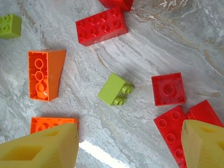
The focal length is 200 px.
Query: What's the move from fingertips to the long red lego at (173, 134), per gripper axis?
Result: 0.045 metres to the right; 0.087 metres down; 0.078 metres forward
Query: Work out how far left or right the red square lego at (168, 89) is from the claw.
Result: 0.042 metres to the right
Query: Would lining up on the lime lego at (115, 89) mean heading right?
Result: no
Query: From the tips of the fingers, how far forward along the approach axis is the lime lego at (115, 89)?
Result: 0.112 metres
